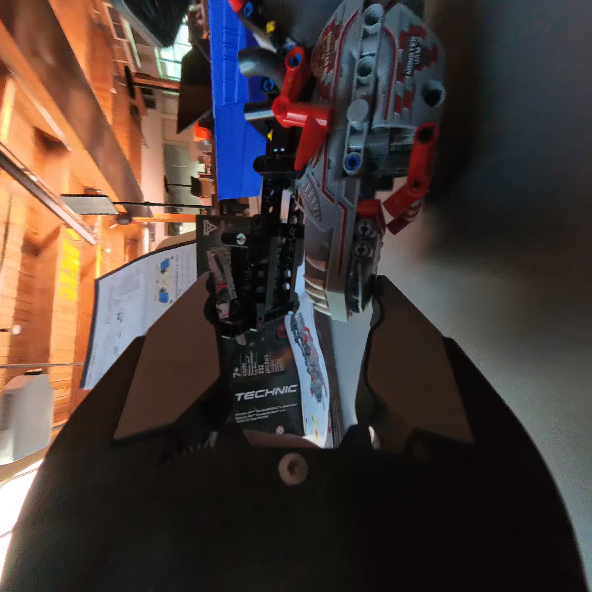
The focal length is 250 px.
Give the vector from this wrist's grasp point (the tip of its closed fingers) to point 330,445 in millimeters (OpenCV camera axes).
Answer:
(33, 156, 82)

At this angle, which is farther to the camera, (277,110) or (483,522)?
(277,110)

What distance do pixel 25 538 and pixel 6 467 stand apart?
4020mm

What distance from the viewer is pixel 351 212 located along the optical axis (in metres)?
0.102

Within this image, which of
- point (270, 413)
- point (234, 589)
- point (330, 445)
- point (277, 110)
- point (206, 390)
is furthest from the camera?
point (270, 413)

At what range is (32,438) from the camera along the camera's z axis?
2350 mm

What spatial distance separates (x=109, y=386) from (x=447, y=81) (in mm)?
183

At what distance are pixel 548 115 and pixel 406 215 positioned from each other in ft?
0.164

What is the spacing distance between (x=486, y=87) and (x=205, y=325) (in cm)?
14.6

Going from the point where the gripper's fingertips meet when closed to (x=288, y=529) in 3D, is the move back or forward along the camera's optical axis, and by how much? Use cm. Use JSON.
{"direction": "back", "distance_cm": 11.0}

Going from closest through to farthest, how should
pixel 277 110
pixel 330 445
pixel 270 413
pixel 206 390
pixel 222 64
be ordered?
pixel 206 390, pixel 277 110, pixel 330 445, pixel 270 413, pixel 222 64

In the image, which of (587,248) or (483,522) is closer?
(483,522)

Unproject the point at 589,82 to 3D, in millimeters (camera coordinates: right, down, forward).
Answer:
(86, -62, 73)

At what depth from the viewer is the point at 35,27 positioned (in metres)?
3.012

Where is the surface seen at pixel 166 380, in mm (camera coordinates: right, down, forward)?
(-38, 25, 72)

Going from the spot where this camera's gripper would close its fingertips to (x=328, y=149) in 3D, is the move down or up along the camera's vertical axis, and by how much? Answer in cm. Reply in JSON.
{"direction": "up", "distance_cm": 4.7}

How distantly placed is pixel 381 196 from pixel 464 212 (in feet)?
0.195

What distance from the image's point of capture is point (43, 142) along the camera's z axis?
413.6 cm

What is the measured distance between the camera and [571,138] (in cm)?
7.7

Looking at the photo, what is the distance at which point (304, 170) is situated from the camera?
112 mm

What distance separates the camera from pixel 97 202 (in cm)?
204.7

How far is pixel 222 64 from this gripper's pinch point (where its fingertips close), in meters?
0.604

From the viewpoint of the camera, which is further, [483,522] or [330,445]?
[330,445]

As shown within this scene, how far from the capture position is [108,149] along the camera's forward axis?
461.1 cm

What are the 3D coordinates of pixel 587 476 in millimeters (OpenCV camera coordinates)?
(90, 56, 76)

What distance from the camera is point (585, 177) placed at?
2.92 inches
